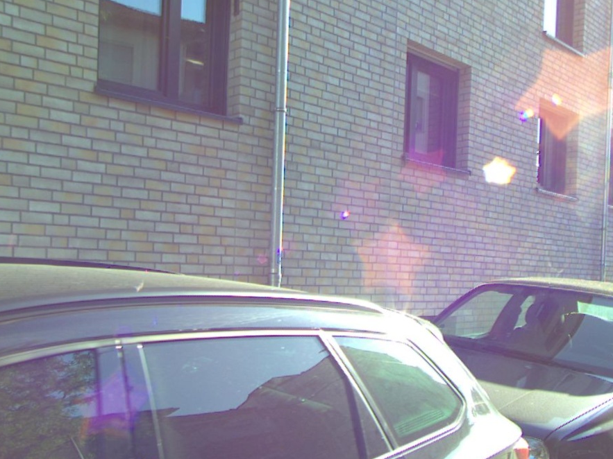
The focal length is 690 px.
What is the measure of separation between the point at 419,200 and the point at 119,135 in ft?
12.9

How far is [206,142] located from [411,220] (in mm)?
2991

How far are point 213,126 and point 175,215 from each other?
832mm

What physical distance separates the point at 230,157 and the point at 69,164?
60.8 inches

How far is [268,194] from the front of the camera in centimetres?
630

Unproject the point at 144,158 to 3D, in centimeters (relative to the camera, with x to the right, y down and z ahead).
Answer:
(-128, -54, 535)

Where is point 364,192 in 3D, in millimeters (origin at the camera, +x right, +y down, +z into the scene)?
(565, -360, 7321)

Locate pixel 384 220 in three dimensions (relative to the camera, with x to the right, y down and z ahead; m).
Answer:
(0.82, -0.09, 7.62)

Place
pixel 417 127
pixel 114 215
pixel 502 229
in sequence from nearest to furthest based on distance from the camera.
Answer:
pixel 114 215, pixel 417 127, pixel 502 229

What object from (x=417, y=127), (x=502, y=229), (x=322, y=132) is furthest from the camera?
(x=502, y=229)

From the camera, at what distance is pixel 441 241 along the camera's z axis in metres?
8.41

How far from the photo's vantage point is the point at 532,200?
1015cm

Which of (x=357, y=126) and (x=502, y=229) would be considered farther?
(x=502, y=229)

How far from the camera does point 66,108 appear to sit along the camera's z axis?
488cm

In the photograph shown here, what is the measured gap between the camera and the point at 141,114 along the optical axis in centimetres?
536

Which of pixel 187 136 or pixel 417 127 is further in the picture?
pixel 417 127

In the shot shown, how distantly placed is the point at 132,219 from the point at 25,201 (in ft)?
2.92

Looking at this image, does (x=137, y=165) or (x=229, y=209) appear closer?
(x=137, y=165)

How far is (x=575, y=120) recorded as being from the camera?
11476mm

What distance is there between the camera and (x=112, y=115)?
202 inches

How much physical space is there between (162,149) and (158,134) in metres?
0.11

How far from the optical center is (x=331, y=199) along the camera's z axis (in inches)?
274

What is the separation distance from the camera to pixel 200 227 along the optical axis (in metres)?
5.75
